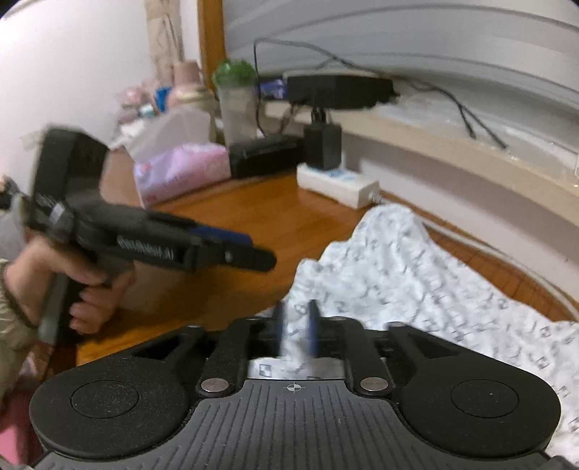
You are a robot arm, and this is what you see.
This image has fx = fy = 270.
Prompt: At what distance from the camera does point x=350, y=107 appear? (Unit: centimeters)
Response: Approx. 37.2 centimeters

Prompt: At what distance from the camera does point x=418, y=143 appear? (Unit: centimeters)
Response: Approx. 27.0 centimeters

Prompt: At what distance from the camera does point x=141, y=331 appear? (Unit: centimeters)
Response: Approx. 19.5 centimeters

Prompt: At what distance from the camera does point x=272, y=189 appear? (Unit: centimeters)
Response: Approx. 41.0 centimeters

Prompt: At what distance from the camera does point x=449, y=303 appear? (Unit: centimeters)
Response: Approx. 18.9 centimeters

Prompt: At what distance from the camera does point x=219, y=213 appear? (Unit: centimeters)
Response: Approx. 35.5 centimeters

